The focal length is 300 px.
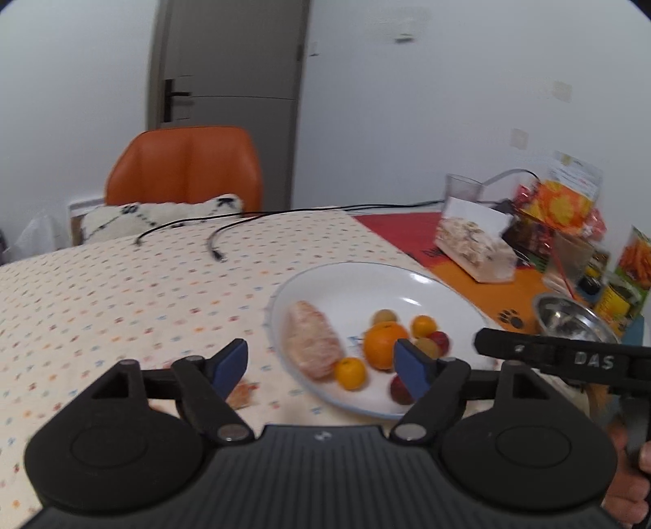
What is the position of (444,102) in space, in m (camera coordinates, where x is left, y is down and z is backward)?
(-0.401, -0.559, -0.830)

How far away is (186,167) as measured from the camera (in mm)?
791

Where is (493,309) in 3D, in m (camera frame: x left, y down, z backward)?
(-0.231, 0.050, -0.362)

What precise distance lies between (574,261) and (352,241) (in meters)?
0.397

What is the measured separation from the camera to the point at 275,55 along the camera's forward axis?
1.390 metres

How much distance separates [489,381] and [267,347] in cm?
21.4

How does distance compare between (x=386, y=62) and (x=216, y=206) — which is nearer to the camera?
(x=216, y=206)

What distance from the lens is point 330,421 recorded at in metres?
0.204

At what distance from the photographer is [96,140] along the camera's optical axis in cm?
112.9

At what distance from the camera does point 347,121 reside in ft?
4.214

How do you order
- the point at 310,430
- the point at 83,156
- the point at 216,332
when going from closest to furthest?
the point at 310,430 → the point at 216,332 → the point at 83,156

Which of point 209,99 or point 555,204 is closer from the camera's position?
point 555,204

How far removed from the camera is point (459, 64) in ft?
2.387

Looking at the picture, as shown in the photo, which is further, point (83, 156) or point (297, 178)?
point (297, 178)

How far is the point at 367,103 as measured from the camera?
1.141m

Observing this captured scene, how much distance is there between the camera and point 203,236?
0.460 meters

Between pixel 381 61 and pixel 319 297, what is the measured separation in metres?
1.158

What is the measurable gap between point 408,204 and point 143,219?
0.885 meters

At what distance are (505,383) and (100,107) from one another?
5.799 ft

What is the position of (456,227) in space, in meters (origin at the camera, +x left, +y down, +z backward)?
(-0.226, -0.075, -0.473)

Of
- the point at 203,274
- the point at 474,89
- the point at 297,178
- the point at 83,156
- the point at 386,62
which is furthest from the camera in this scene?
the point at 297,178

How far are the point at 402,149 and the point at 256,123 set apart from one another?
0.933 m

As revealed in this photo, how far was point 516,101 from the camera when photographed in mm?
616
